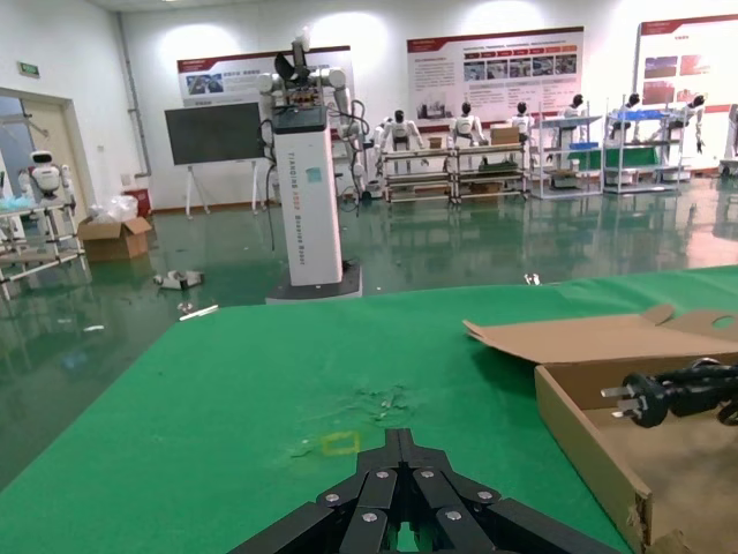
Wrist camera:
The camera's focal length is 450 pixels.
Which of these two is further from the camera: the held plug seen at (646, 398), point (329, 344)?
Point (329, 344)
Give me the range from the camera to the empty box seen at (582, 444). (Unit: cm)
36.9 centimetres
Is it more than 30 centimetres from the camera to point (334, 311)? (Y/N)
Y
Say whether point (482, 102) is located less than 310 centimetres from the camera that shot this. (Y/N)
N
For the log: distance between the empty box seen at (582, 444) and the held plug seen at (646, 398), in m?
0.067 metres
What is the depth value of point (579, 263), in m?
3.401 metres
